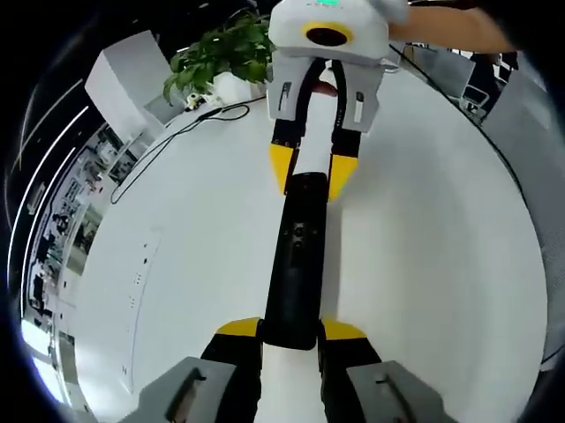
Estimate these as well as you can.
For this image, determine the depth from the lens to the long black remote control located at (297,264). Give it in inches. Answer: 5.1 in
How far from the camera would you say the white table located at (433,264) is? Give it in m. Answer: 0.130 m
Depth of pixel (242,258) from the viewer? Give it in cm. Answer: 18.7 cm
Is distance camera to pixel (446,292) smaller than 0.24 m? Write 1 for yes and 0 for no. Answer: 1
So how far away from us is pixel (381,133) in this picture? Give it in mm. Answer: 233 mm
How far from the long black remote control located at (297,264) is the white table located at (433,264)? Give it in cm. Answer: 12.3 cm
